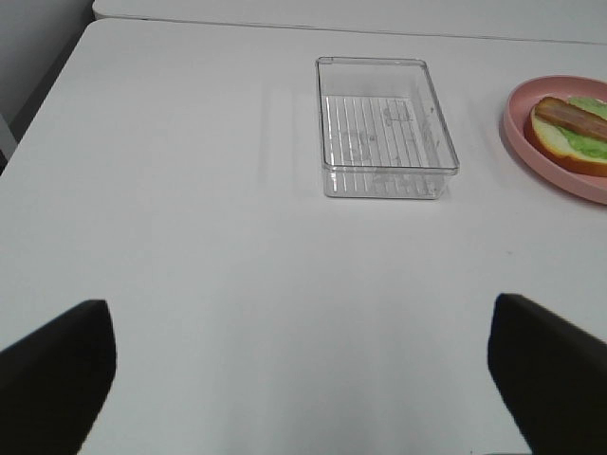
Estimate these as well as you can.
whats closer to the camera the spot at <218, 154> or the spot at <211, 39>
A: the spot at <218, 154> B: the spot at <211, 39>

A

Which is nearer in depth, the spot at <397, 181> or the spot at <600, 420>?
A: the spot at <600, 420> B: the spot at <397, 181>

A

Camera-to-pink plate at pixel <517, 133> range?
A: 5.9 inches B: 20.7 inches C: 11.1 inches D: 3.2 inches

B

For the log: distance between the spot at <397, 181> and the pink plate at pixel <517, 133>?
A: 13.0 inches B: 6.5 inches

B

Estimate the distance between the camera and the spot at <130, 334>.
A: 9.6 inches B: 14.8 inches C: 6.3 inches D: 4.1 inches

B

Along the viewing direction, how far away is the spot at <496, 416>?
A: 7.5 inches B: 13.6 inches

B

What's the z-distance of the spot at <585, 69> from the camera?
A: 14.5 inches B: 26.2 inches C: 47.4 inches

B

